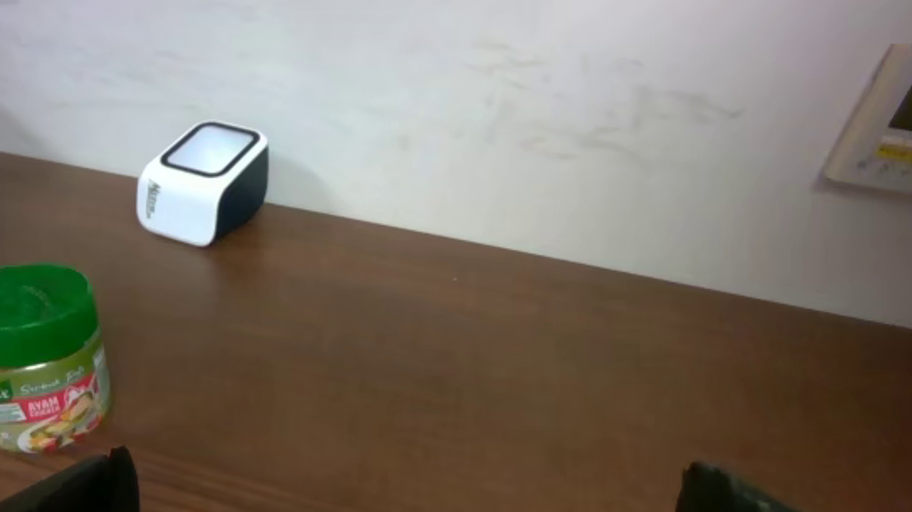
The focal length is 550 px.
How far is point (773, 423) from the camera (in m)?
0.414
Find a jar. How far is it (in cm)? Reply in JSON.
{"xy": [19, 309], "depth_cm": 26.7}
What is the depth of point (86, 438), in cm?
30.8
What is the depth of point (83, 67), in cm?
61.0
